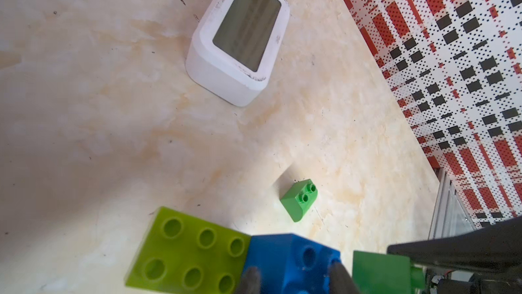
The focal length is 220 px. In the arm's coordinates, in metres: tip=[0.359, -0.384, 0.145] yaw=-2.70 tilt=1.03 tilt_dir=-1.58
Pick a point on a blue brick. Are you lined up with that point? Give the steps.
Blue brick: pixel (295, 281)
Where the gripper would land if lowered straight down: (293, 277)
Gap right in the image ≈ -0.003 m
Gap up in the image ≈ -0.001 m
Image right, in the arm's axes = (cos(yaw), sin(yaw)) = (cos(-2.70), sin(-2.70)) = (-0.904, -0.427)
Image up, in the arm's axes = (-sin(yaw), cos(yaw)) = (0.427, -0.904)
Move = gap right · image right + gap up · image up = -0.003 · (-0.904, -0.427) + (-0.001) · (0.427, -0.904) = (0.002, 0.002) m
New position = tip + move = (0.359, -0.384) + (0.002, 0.002) = (0.361, -0.382) m
Distance to move = √(0.002² + 0.002²) = 0.003 m
Lined up (within 0.02 m)? 0.003 < 0.02, so yes
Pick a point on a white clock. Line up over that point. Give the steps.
White clock: pixel (236, 34)
Where the gripper would land if lowered straight down: (293, 277)
Gap right in the image ≈ -0.016 m
Gap up in the image ≈ 0.191 m
Image right, in the arm's axes = (cos(yaw), sin(yaw)) = (cos(-2.70), sin(-2.70)) = (-0.904, -0.427)
Image up, in the arm's axes = (-sin(yaw), cos(yaw)) = (0.427, -0.904)
Move = gap right · image right + gap up · image up = -0.016 · (-0.904, -0.427) + 0.191 · (0.427, -0.904) = (0.096, -0.166) m
New position = tip + move = (0.359, -0.384) + (0.096, -0.166) = (0.455, -0.550) m
Distance to move = √(0.096² + (-0.166)²) = 0.192 m
Lined up before the move (within 0.02 m)? 0.192 ≥ 0.02, so no
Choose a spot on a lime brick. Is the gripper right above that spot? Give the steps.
Lime brick: pixel (188, 258)
Where the gripper would land if lowered straight down: (293, 277)
Gap right in the image ≈ -0.037 m
Gap up in the image ≈ 0.008 m
Image right, in the arm's axes = (cos(yaw), sin(yaw)) = (cos(-2.70), sin(-2.70)) = (-0.904, -0.427)
Image up, in the arm's axes = (-sin(yaw), cos(yaw)) = (0.427, -0.904)
Move = gap right · image right + gap up · image up = -0.037 · (-0.904, -0.427) + 0.008 · (0.427, -0.904) = (0.037, 0.009) m
New position = tip + move = (0.359, -0.384) + (0.037, 0.009) = (0.396, -0.375) m
Distance to move = √(0.037² + 0.009²) = 0.038 m
Lined up (within 0.02 m)? 0.038 ≥ 0.02, so no
